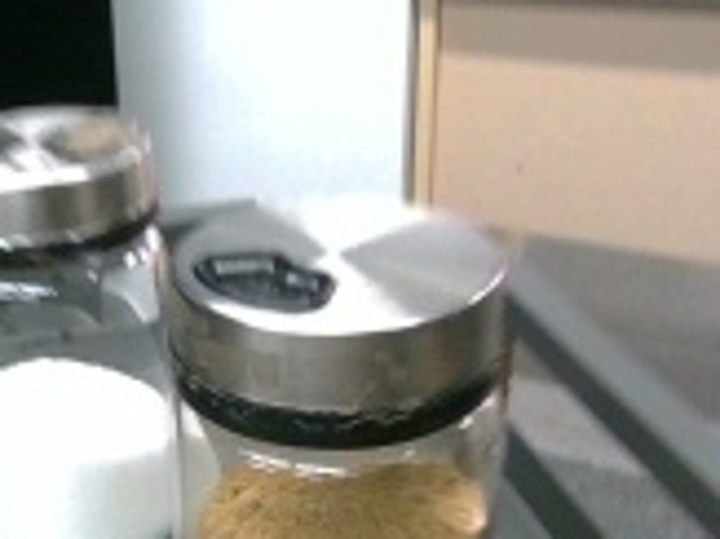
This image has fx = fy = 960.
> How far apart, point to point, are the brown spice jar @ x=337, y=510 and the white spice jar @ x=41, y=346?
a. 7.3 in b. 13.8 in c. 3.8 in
c.
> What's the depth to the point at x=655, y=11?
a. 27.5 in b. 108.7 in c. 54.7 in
c.
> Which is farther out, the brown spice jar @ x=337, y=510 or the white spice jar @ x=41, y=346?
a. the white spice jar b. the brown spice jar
a.
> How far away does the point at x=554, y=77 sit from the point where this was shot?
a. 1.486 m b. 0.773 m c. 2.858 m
a.
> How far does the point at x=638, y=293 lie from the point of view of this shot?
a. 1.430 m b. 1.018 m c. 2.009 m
c.
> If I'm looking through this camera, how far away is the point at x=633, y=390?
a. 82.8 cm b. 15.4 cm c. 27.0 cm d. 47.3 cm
c.
